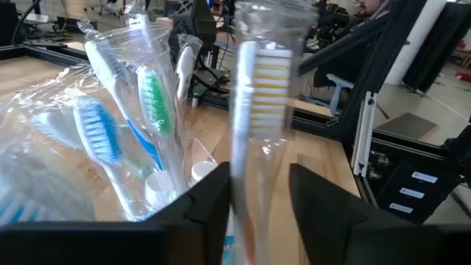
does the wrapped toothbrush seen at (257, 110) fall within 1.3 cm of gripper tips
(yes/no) No
